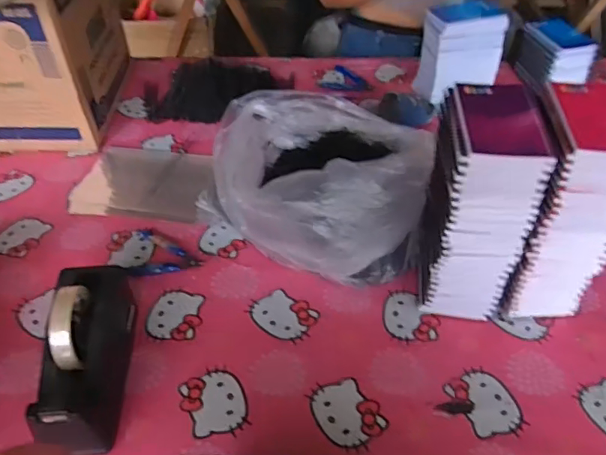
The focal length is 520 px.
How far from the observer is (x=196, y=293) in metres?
0.743

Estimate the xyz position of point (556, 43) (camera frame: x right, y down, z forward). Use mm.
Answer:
(524, -379, 1069)

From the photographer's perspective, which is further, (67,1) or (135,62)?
(135,62)

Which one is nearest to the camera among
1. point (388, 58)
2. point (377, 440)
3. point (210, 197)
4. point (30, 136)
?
point (377, 440)

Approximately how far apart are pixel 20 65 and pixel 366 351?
735 mm

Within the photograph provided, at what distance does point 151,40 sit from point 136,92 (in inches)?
56.08

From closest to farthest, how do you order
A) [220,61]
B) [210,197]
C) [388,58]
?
[210,197] → [220,61] → [388,58]

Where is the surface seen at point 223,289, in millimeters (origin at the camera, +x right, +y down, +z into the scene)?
(-115, 90, 748)

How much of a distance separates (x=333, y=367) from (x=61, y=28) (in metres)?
0.691

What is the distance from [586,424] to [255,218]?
48.6 centimetres

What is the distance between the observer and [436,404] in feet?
2.042

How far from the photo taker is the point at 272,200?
0.699 meters

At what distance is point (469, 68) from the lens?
104.2 cm

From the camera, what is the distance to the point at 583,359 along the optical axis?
0.671m

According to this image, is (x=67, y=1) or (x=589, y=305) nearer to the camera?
(x=589, y=305)

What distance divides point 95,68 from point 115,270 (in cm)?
50.5

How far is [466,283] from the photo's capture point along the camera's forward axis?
0.674 meters

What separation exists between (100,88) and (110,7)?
0.180m

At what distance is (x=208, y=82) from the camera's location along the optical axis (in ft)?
3.531

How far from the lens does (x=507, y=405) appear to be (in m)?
0.616

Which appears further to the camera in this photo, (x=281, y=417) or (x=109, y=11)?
(x=109, y=11)

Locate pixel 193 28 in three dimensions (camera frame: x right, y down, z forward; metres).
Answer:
(-0.508, -0.923, 2.405)

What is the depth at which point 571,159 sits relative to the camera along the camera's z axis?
51.2cm
